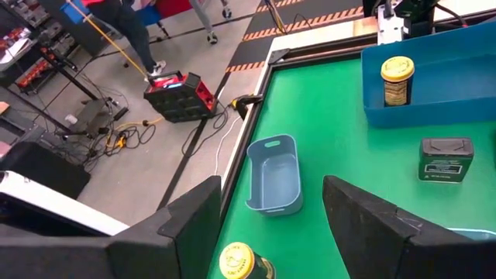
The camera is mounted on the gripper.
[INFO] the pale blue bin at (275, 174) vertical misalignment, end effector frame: 0.190 m down
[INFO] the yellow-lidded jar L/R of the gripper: left
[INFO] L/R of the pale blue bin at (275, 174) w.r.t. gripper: right
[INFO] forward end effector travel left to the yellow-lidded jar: 0.167 m
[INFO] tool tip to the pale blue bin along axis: 0.377 m
